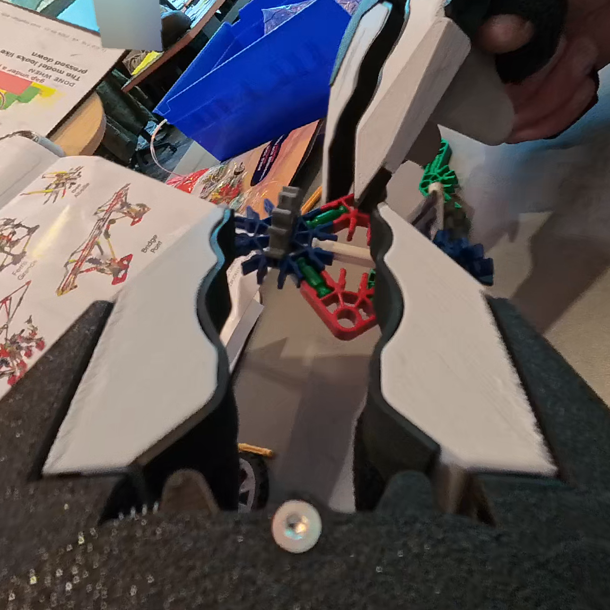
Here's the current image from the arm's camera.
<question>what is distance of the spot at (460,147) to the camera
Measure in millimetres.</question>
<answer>277 mm</answer>
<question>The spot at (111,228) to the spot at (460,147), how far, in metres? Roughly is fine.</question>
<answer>0.22 m</answer>
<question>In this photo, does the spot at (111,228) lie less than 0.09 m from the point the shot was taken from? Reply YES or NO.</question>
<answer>NO</answer>
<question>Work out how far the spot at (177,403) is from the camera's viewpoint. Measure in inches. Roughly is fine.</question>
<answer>3 in</answer>
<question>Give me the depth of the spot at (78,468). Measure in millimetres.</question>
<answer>65 mm</answer>
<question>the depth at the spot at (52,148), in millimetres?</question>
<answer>242 mm</answer>
